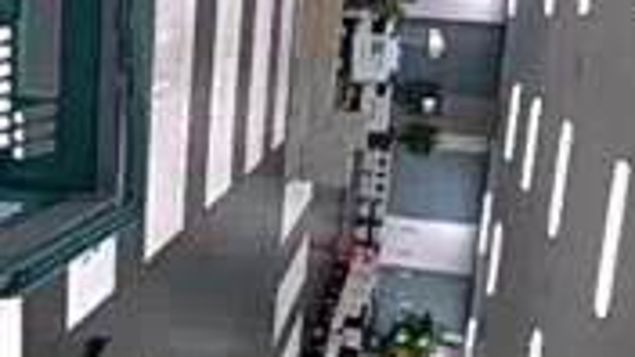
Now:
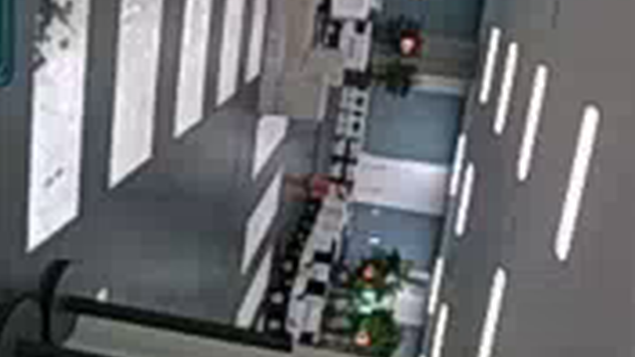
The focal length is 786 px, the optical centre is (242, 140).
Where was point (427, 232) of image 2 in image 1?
[458, 293]
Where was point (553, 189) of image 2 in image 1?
[587, 245]
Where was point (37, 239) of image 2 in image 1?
[76, 319]
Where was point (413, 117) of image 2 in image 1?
[437, 176]
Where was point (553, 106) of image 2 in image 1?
[581, 161]
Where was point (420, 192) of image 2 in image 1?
[448, 253]
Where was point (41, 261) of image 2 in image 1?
[80, 340]
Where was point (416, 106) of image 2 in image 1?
[440, 165]
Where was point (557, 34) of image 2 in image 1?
[580, 88]
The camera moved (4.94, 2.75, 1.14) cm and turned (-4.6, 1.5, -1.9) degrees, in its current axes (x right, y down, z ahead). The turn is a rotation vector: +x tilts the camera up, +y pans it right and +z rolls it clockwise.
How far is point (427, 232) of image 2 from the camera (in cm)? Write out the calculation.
In image 1: (458, 293)
Lens distortion: small
With the camera's turn undone = (458, 293) rotated by (4.6, -1.5, 1.9) degrees = (429, 234)
Shift in x = 429 - 427 = 2 px, too small to triangulate
Estimated depth ≈ 1341.0 cm
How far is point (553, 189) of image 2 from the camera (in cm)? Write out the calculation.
In image 1: (587, 245)
Lens distortion: small
With the camera's turn undone = (587, 245) rotated by (4.6, -1.5, 1.9) degrees = (558, 191)
Shift in x = 558 - 553 = 5 px, too small to triangulate
Estimated depth ≈ 704.2 cm
